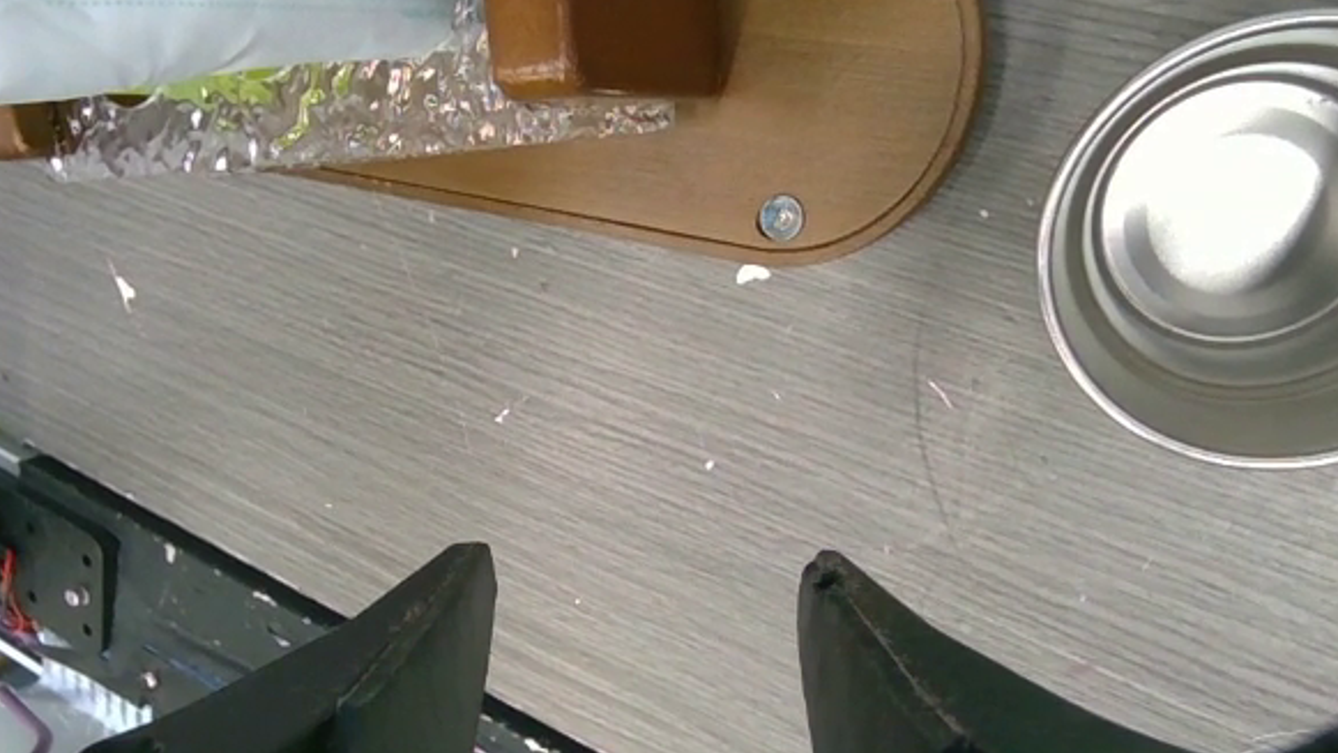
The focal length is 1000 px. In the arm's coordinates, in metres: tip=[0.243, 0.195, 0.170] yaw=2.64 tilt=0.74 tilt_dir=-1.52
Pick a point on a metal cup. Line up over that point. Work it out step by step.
Metal cup: at (1306, 233)
Spot straight below the gripper: (885, 378)
Gap right in the image: about 0.100 m
Gap up in the image: about 0.045 m
Image right, in the arm's axes = (cos(yaw), sin(yaw)) = (cos(2.64), sin(2.64)) = (-0.877, 0.481)
Image up, in the arm's axes = (-sin(yaw), cos(yaw)) = (-0.481, -0.877)
Move = gap right * image right + gap up * image up = 0.100 * (-0.877, 0.481) + 0.045 * (-0.481, -0.877) = (-0.109, 0.009) m
Target = tip + move = (0.243, 0.195) + (-0.109, 0.009) = (0.134, 0.204) m
Distance to move = sqrt((-0.109)^2 + 0.009^2) = 0.109 m
Lined up to begin with (within 0.02 m)? 0.109 >= 0.02, so no
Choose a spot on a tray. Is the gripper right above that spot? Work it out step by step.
Tray: at (848, 86)
Spot straight below the gripper: (885, 378)
Gap right in the image: about -0.006 m
Gap up in the image: about 0.078 m
Image right, in the arm's axes = (cos(yaw), sin(yaw)) = (cos(2.64), sin(2.64)) = (-0.877, 0.481)
Image up, in the arm's axes = (-sin(yaw), cos(yaw)) = (-0.481, -0.877)
Move = gap right * image right + gap up * image up = -0.006 * (-0.877, 0.481) + 0.078 * (-0.481, -0.877) = (-0.032, -0.071) m
Target = tip + move = (0.243, 0.195) + (-0.032, -0.071) = (0.211, 0.124) m
Distance to move = sqrt((-0.032)^2 + (-0.071)^2) = 0.078 m
Lined up (within 0.02 m)? 0.078 >= 0.02, so no
